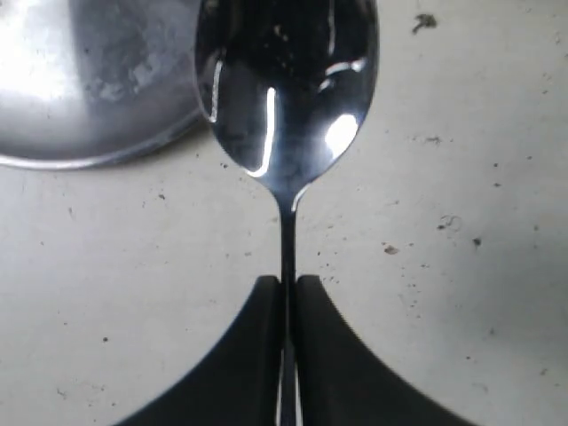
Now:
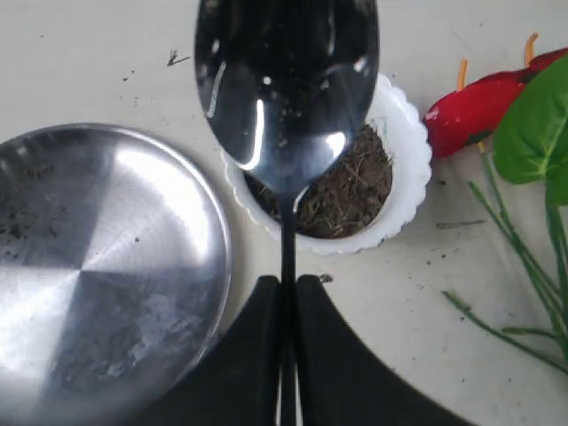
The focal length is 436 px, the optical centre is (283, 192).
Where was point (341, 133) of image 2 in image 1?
moved
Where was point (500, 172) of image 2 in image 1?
out of view
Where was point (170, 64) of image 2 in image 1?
out of view
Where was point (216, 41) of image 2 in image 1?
moved
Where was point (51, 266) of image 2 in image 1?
out of view
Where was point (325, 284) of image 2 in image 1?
[422, 29]
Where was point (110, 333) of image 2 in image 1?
[106, 42]
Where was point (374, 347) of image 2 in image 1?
[475, 130]
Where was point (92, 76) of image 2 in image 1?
out of view
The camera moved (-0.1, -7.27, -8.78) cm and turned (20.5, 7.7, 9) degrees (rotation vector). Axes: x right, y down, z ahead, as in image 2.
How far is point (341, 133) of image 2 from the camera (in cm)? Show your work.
Same point in image 1: it moved, so can't triangulate
Depth: about 10.3 cm
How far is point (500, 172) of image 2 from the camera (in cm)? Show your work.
Same point in image 1: out of view, so can't triangulate
Depth: about 29.6 cm
